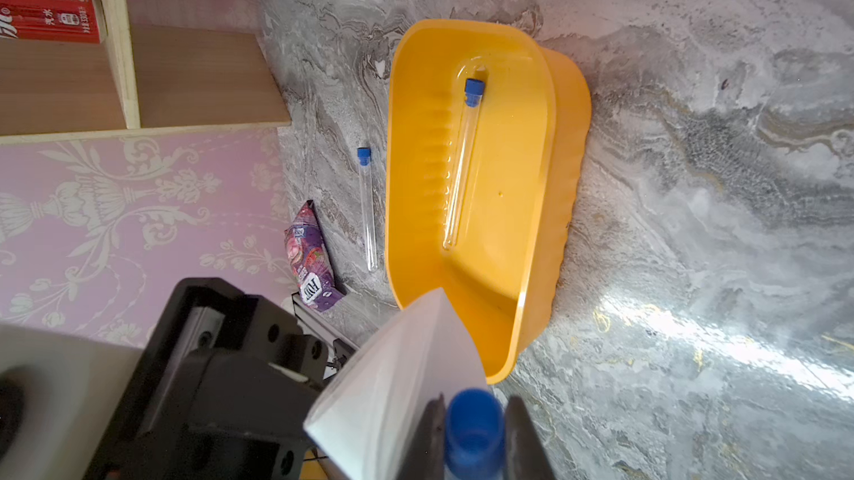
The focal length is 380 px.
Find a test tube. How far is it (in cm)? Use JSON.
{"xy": [475, 86], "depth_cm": 31.7}
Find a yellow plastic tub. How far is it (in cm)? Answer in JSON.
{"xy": [497, 272], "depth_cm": 35.1}
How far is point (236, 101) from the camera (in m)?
0.620
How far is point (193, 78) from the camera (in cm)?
60.0
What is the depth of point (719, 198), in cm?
21.6
